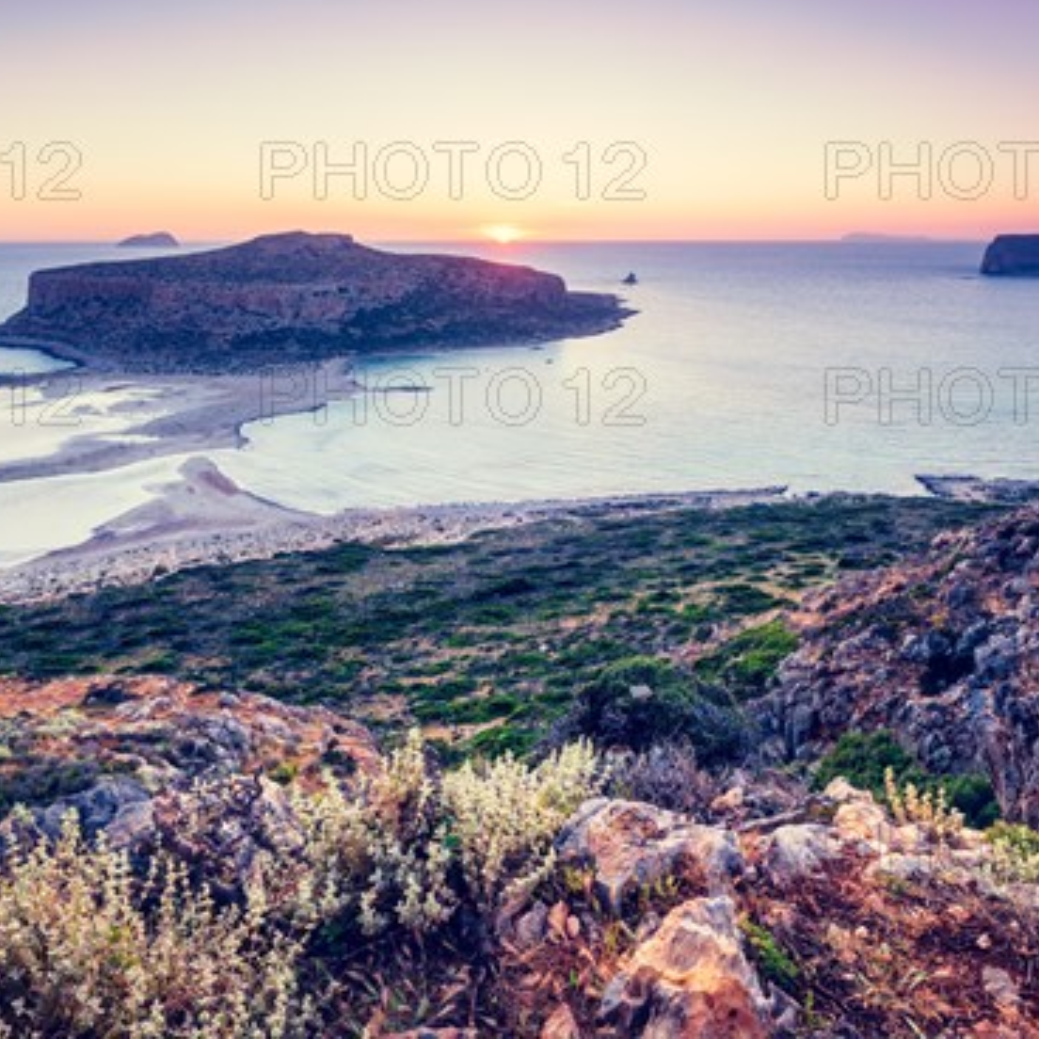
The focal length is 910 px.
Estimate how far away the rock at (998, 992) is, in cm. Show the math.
Opposite edges: (986, 966), (1016, 1012)
Physical size ≈ 29.0 cm
Apparent size = sqrt((1016 - 986)^2 + (1012 - 966)^2) = 55 px
Distance from the camera = focal length * physical size / apparent size = 910 * 29.0 / 55 = 479.8 cm
